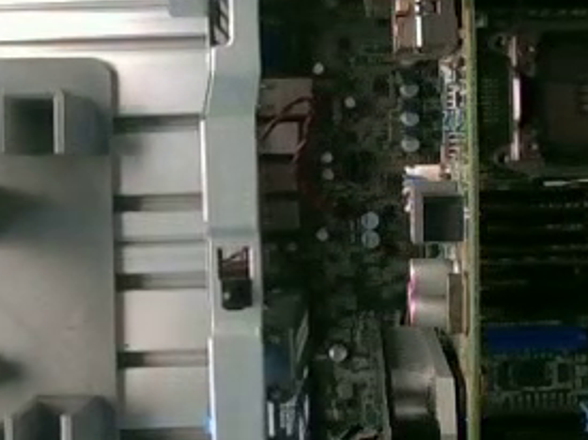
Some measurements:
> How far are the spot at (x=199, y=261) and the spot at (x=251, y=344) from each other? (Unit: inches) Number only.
6.9
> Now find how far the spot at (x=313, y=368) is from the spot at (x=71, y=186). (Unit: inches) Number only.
5.9
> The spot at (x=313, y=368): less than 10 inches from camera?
No
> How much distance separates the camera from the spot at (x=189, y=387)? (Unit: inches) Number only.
17.2
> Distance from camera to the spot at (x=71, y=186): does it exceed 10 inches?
Yes
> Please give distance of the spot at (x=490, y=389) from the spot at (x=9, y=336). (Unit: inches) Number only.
9.5
